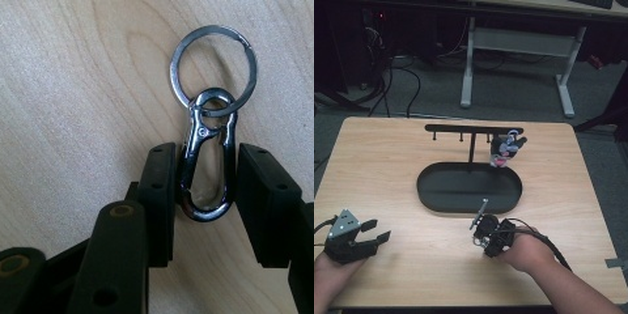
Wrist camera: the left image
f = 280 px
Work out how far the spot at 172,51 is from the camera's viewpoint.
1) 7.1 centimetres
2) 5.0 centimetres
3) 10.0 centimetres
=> 3
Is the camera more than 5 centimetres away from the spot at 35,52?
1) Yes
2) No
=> 1
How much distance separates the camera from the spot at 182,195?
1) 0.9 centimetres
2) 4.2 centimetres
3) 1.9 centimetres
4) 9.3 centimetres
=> 4
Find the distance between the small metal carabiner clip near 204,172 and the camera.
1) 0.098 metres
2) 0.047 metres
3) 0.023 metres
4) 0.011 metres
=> 1
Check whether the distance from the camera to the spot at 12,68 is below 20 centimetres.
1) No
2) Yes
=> 2
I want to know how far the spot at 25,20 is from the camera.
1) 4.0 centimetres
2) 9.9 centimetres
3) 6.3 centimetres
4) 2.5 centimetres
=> 2
